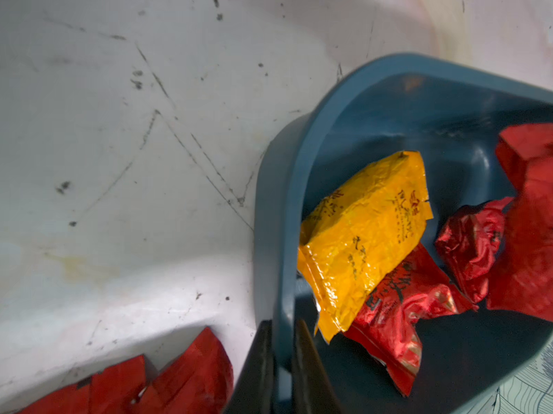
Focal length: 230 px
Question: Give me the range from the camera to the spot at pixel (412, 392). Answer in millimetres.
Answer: 124 mm

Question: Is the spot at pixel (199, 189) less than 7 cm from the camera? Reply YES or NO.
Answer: NO

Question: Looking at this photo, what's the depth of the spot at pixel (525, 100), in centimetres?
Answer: 10.8 cm

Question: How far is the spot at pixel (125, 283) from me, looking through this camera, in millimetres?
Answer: 106 mm

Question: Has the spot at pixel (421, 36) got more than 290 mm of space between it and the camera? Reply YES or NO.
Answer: NO

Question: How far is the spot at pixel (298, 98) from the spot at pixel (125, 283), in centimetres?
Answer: 12.2 cm

